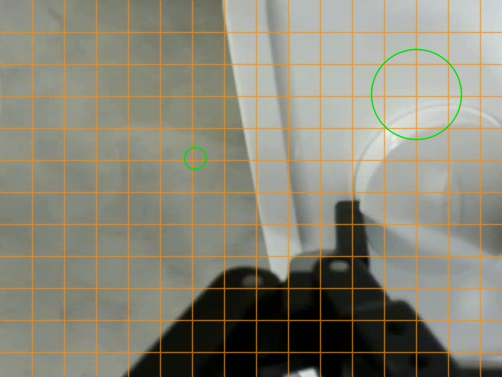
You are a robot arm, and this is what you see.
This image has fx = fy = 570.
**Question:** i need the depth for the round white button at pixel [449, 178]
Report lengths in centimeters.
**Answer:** 15.4

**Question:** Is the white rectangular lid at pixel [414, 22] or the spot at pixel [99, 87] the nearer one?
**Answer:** white rectangular lid at pixel [414, 22]

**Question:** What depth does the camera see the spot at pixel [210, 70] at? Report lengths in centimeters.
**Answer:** 31.4

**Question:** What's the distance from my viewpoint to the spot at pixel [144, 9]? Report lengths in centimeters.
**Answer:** 30.0

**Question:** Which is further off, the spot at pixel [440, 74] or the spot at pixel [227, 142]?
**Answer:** spot at pixel [227, 142]

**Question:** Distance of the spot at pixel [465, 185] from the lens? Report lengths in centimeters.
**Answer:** 15.4

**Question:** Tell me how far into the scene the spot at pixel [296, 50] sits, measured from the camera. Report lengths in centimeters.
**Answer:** 15.5

